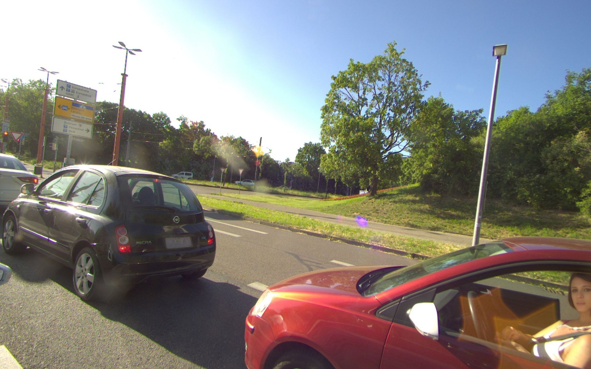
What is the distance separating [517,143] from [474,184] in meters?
4.77

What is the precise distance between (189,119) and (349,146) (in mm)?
63396

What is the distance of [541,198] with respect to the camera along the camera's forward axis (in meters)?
16.6

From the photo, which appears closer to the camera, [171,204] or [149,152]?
[171,204]

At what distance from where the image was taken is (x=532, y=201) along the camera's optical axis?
16649mm

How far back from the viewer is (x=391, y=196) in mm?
23199

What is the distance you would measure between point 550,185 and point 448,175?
5478 mm

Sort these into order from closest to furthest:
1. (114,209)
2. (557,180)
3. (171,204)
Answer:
(114,209)
(171,204)
(557,180)

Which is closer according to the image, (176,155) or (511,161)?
(511,161)

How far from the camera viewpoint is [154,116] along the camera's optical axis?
73.9 m

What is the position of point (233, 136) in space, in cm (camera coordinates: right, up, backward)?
(-983, 843, -4719)

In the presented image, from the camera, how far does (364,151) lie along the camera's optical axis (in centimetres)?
2249

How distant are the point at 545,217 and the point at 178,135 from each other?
72356mm

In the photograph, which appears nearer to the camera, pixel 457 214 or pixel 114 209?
pixel 114 209

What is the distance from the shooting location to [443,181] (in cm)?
2074

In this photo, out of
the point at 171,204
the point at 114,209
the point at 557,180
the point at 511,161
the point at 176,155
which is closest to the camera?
the point at 114,209

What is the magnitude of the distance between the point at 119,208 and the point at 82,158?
241 ft

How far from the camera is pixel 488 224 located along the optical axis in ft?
51.9

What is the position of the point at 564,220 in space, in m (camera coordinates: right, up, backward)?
(13.36, -1.31, -15.15)

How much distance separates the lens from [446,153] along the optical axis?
788 inches

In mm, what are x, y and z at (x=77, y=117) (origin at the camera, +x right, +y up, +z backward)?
(-14617, 4864, -20254)

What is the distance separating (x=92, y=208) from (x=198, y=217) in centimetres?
125

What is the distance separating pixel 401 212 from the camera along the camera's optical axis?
19.5 meters
